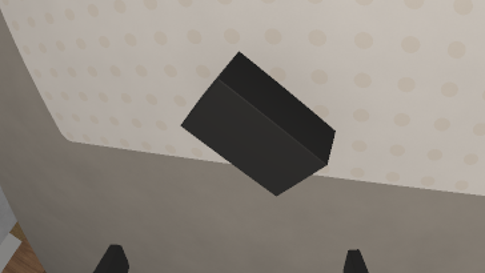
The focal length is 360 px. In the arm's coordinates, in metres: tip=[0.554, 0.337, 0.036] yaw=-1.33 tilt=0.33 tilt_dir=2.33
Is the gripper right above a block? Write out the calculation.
Block: at (260, 127)
Spot straight below the gripper: (303, 85)
Error right in the picture ≈ -0.016 m
Error up in the picture ≈ -0.010 m
Picture right, in the arm's axes = (cos(yaw), sin(yaw)) = (cos(-1.33), sin(-1.33)) = (0.238, -0.971)
Picture up, in the arm's axes = (-sin(yaw), cos(yaw)) = (0.971, 0.238)
Move = error right × picture right + error up × picture up = -0.016 × (0.238, -0.971) + (-0.010) × (0.971, 0.238) = (-0.014, 0.013) m
Target = tip + move = (0.554, 0.337) + (-0.014, 0.013) = (0.540, 0.350) m
Distance to move = √((-0.014)² + 0.013²) = 0.019 m
Lined up (within 0.02 m)? 0.019 < 0.02, so yes
